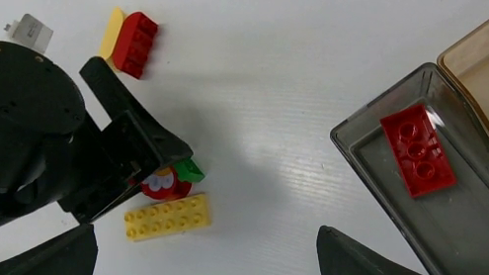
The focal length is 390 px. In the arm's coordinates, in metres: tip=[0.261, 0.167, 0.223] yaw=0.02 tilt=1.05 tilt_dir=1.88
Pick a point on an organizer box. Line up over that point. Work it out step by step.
Organizer box: pixel (458, 232)
Where the gripper would land: (321, 232)
Error right in the image ≈ 0.102 m
Error up in the image ≈ 0.000 m
Image right, in the arm's axes = (cos(yaw), sin(yaw)) = (cos(0.02), sin(0.02)) = (1.000, 0.020)
Image up, in the arm's axes = (-sin(yaw), cos(yaw)) = (-0.020, 1.000)
Move = error right × image right + error up × image up = 0.102 × (1.000, 0.020) + 0.000 × (-0.020, 1.000) = (0.102, 0.002) m
Goal = tip + move = (0.261, 0.167) + (0.102, 0.002) = (0.363, 0.169) m
Distance to move = √(0.102² + 0.002²) = 0.102 m
Lined up to begin with (within 0.02 m)? 0.102 ≥ 0.02, so no
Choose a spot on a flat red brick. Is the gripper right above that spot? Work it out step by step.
Flat red brick: pixel (418, 148)
Where the gripper would land: (321, 232)
Error right in the image ≈ 0.077 m
Error up in the image ≈ 0.061 m
Image right, in the arm's axes = (cos(yaw), sin(yaw)) = (cos(0.02), sin(0.02)) = (1.000, 0.020)
Image up, in the arm's axes = (-sin(yaw), cos(yaw)) = (-0.020, 1.000)
Move = error right × image right + error up × image up = 0.077 × (1.000, 0.020) + 0.061 × (-0.020, 1.000) = (0.076, 0.063) m
Goal = tip + move = (0.261, 0.167) + (0.076, 0.063) = (0.337, 0.230) m
Distance to move = √(0.076² + 0.063²) = 0.099 m
Lined up (within 0.02 m)? 0.099 ≥ 0.02, so no
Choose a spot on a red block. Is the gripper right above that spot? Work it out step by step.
Red block: pixel (134, 45)
Where the gripper would land: (321, 232)
Error right in the image ≈ -0.181 m
Error up in the image ≈ 0.192 m
Image right, in the arm's axes = (cos(yaw), sin(yaw)) = (cos(0.02), sin(0.02)) = (1.000, 0.020)
Image up, in the arm's axes = (-sin(yaw), cos(yaw)) = (-0.020, 1.000)
Move = error right × image right + error up × image up = -0.181 × (1.000, 0.020) + 0.192 × (-0.020, 1.000) = (-0.185, 0.188) m
Goal = tip + move = (0.261, 0.167) + (-0.185, 0.188) = (0.076, 0.355) m
Distance to move = √((-0.185)² + 0.188²) = 0.264 m
Lined up (within 0.02 m)? 0.264 ≥ 0.02, so no
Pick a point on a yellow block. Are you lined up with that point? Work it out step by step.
Yellow block: pixel (114, 32)
Where the gripper would land: (321, 232)
Error right in the image ≈ -0.202 m
Error up in the image ≈ 0.207 m
Image right, in the arm's axes = (cos(yaw), sin(yaw)) = (cos(0.02), sin(0.02)) = (1.000, 0.020)
Image up, in the arm's axes = (-sin(yaw), cos(yaw)) = (-0.020, 1.000)
Move = error right × image right + error up × image up = -0.202 × (1.000, 0.020) + 0.207 × (-0.020, 1.000) = (-0.206, 0.203) m
Goal = tip + move = (0.261, 0.167) + (-0.206, 0.203) = (0.055, 0.370) m
Distance to move = √((-0.206)² + 0.203²) = 0.289 m
Lined up (within 0.02 m)? 0.289 ≥ 0.02, so no
